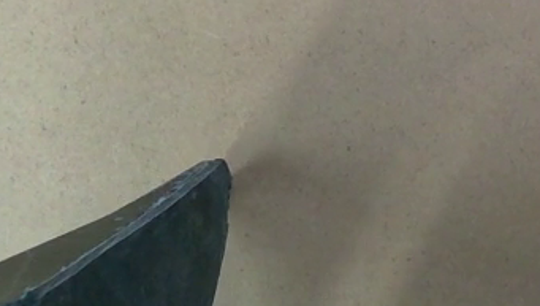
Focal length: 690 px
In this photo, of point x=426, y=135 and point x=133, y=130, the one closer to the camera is point x=426, y=135.
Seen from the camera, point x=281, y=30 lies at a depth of 19.3 centimeters.
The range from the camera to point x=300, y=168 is 19.7 centimeters.
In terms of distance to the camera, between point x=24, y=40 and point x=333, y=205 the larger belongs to point x=24, y=40.
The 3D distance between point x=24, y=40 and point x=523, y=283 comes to 16.8 centimeters.
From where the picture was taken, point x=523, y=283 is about 16.1 centimeters away.
